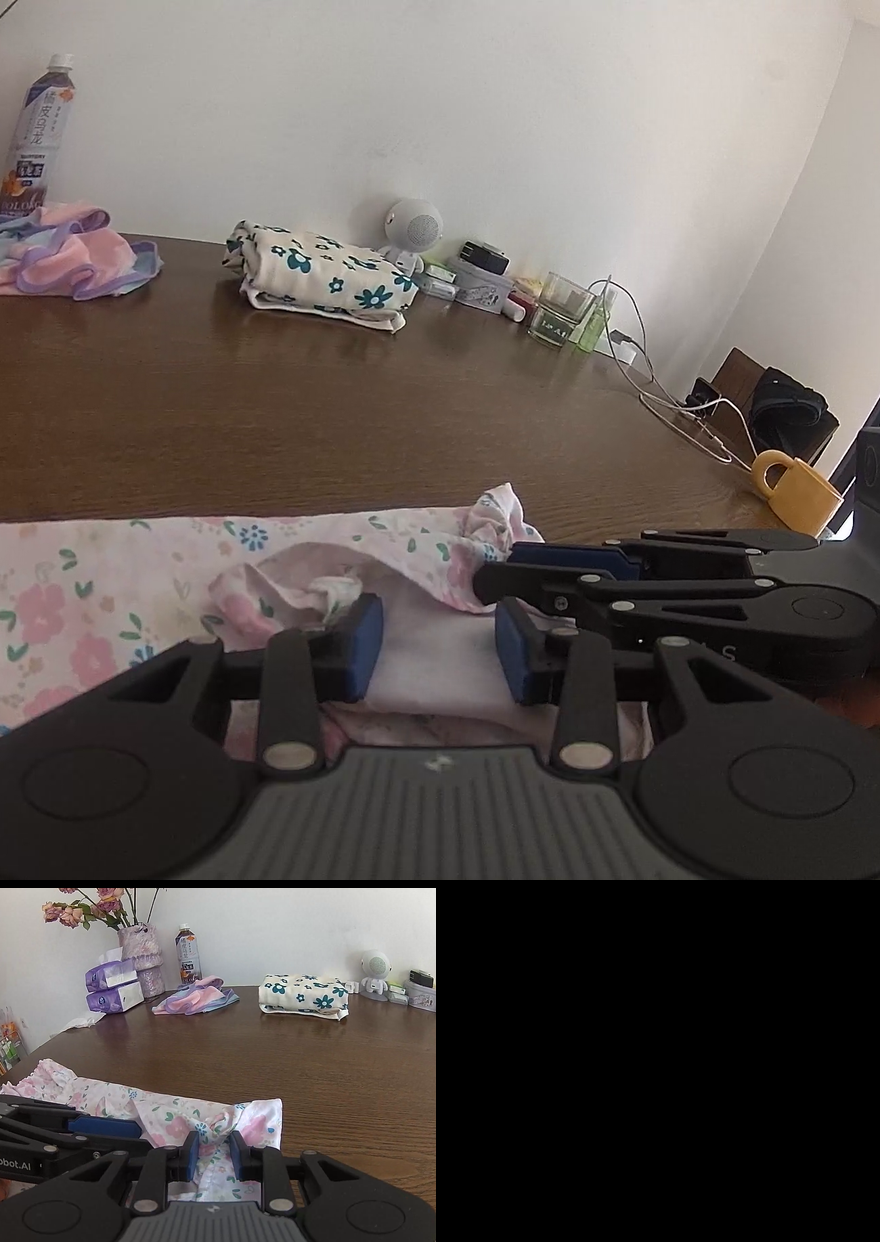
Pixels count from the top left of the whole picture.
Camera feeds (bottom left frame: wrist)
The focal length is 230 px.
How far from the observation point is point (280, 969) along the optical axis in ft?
2.002

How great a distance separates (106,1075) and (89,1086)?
0.058 meters

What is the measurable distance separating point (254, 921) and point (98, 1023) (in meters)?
0.506

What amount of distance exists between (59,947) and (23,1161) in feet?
3.811

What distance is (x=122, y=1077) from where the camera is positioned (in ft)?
0.907

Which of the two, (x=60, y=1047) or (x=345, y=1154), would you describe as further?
(x=60, y=1047)

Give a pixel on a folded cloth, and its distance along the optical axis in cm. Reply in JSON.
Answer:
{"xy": [303, 998], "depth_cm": 37.3}

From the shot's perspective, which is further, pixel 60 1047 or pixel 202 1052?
pixel 60 1047

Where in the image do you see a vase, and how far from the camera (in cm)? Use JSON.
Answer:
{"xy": [145, 958], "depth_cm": 60.9}

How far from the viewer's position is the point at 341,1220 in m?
0.042

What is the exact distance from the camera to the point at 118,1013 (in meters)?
0.578

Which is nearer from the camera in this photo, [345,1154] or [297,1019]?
[345,1154]

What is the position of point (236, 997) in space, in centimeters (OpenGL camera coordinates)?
(4.2, 15.4, -51.1)

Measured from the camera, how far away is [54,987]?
0.940 metres

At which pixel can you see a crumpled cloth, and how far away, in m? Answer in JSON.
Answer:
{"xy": [195, 1000], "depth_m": 0.474}

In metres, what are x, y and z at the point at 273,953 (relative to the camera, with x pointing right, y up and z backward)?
(0.158, 0.320, -0.591)

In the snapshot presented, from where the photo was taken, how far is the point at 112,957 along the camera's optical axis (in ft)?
1.757

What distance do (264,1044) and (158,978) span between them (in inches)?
20.21

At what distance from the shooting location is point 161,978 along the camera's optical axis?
69.5 cm

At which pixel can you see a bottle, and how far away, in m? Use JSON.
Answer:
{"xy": [187, 955], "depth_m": 0.610}

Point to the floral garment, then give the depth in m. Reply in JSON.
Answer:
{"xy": [180, 1117], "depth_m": 0.152}

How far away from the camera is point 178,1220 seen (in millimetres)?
47

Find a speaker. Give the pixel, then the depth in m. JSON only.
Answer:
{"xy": [374, 973], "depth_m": 0.461}
